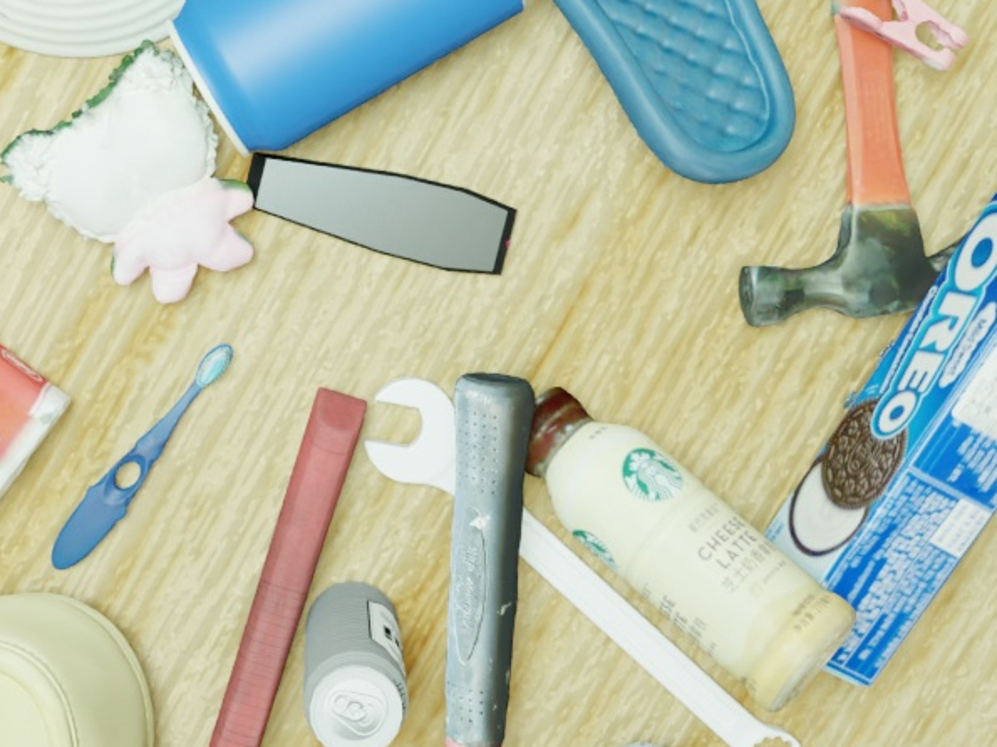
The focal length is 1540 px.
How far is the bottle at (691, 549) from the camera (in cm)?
66.9
